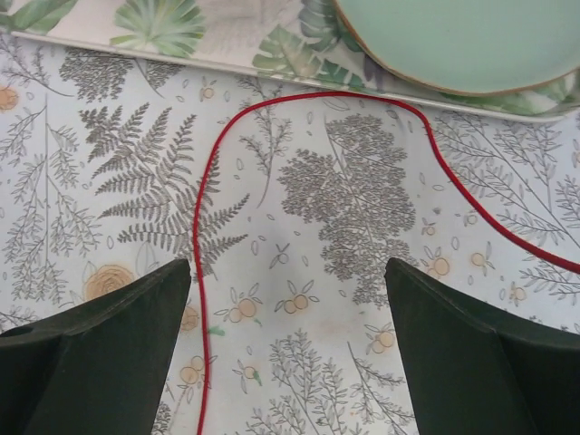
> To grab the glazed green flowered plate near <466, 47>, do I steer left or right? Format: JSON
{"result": "right"}
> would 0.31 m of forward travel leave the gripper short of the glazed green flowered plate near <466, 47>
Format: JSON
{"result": false}
